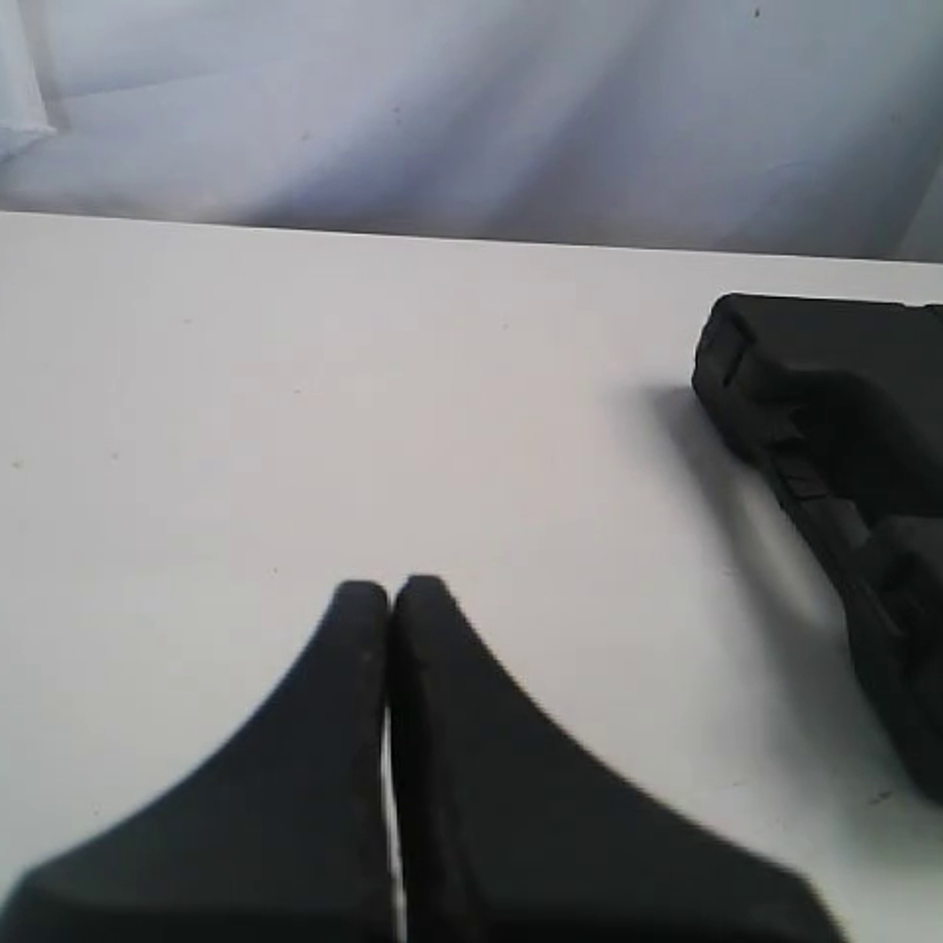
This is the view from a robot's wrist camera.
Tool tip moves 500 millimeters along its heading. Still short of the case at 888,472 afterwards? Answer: no
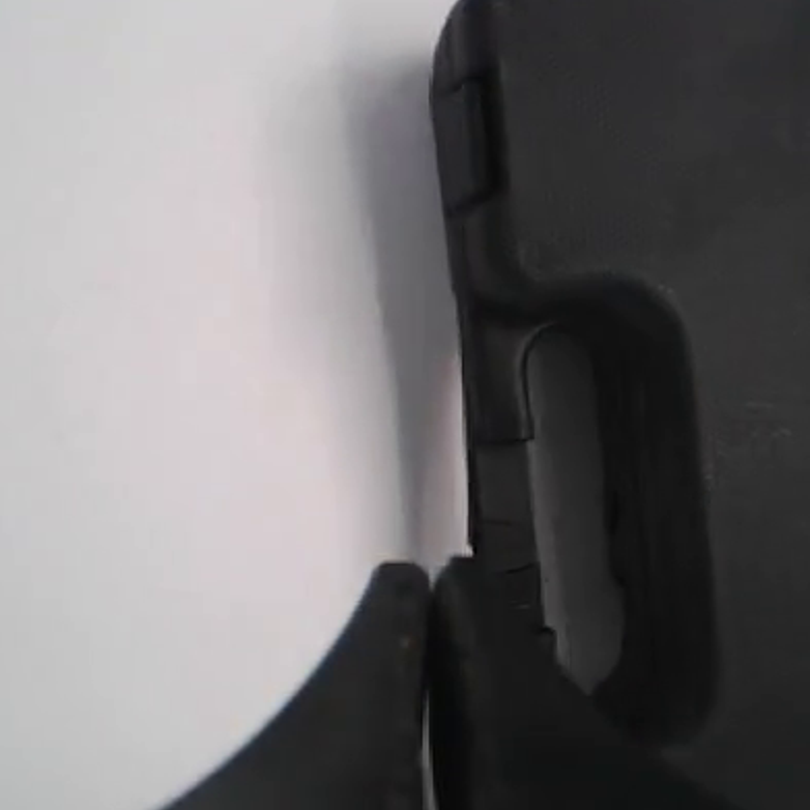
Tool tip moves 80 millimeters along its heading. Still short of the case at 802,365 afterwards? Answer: yes
